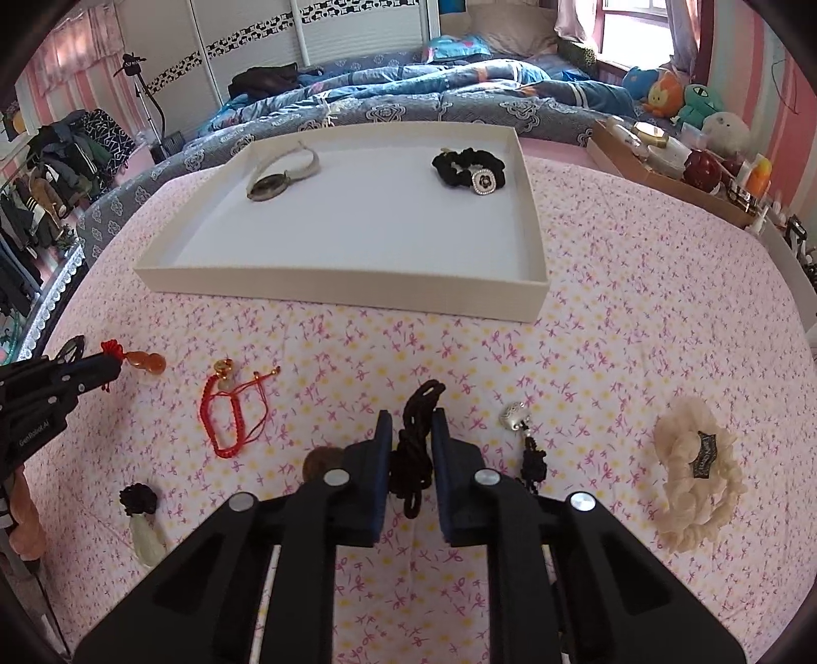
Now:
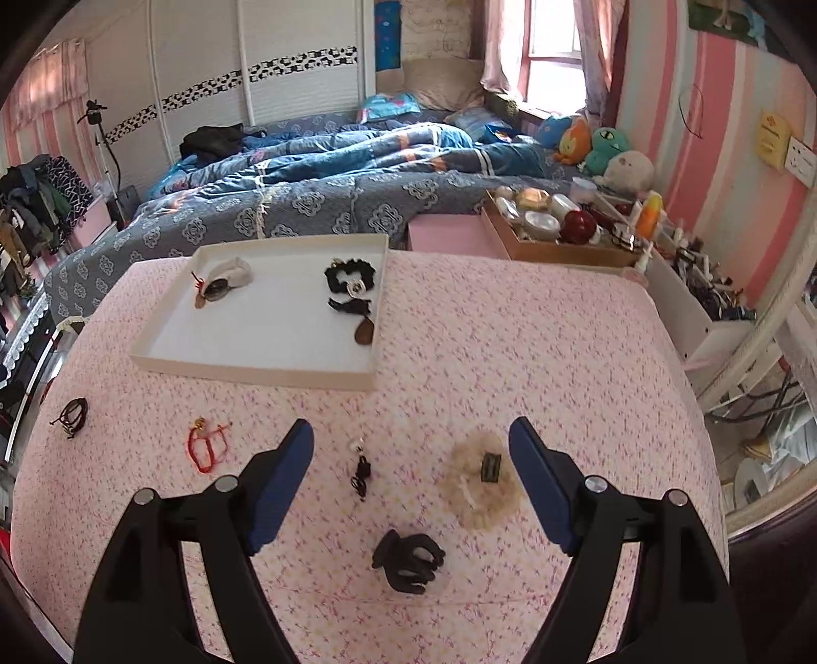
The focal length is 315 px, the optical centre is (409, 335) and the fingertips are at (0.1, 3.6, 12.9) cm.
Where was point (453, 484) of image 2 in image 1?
[655, 483]
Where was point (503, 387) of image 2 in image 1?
[692, 337]
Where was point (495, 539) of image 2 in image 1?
[689, 561]
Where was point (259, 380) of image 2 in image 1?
[334, 298]
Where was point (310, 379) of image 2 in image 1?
[431, 295]
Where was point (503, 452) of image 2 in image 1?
[716, 431]
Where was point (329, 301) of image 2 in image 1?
[442, 197]
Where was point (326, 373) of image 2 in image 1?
[467, 281]
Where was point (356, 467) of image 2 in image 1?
[520, 458]
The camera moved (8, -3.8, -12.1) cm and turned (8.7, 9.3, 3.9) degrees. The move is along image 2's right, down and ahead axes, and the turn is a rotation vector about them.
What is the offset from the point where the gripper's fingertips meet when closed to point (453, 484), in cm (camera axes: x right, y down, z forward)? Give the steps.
In image 1: (655, 483)
Lens distortion: too large to triangulate
Depth by eye ~ 24.3 cm
Right of the camera ~ 3.7 cm
Down from the camera ~ 12.6 cm
From the fingertips = (right, down, depth) - fingertips = (3.7, 12.6, 24.3) - (0.1, 3.6, 12.9) = (3.6, 9.0, 11.4) cm
Between the fingers? no
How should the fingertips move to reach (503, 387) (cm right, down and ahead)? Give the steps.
In image 1: (692, 337)
Lens distortion: too large to triangulate
Depth by eye ~ 30.8 cm
Right of the camera ~ 9.6 cm
Down from the camera ~ 5.3 cm
From the fingertips = (right, down, depth) - fingertips = (9.6, 5.3, 30.8) - (0.1, 3.6, 12.9) = (9.5, 1.7, 17.9) cm
Between the fingers? no
